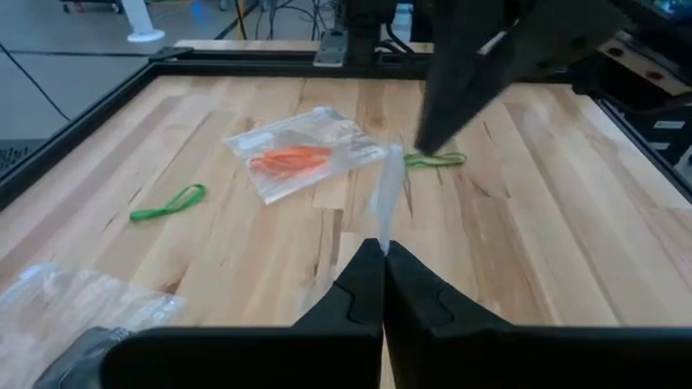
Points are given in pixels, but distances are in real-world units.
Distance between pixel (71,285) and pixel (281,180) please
That's roughly 0.212m.
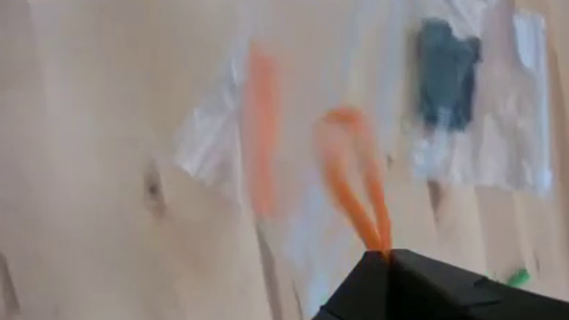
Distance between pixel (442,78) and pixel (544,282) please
That's roughly 0.197m.
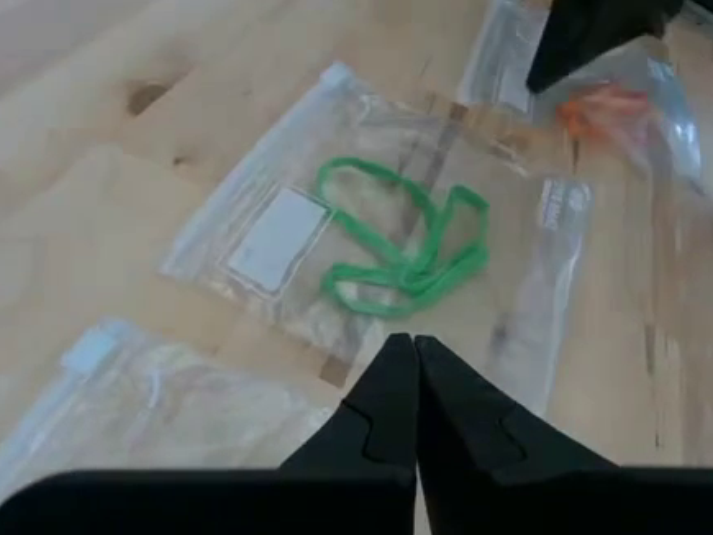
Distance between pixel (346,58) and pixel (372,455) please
That's roughly 0.283m.
